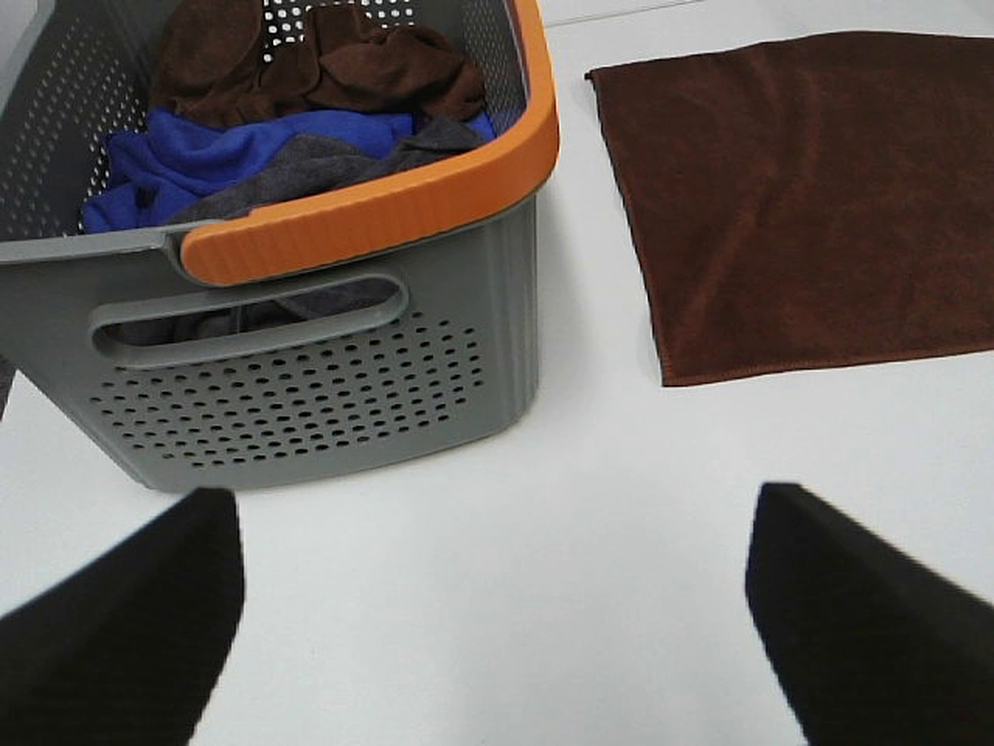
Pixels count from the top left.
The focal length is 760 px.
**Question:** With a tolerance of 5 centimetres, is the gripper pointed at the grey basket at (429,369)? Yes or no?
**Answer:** No.

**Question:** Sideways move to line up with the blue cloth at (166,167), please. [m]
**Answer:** Left: 0.188 metres.

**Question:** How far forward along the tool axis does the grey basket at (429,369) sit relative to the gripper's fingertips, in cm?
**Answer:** Around 22.6 centimetres.

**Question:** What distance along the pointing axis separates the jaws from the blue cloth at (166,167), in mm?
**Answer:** Around 363 millimetres.

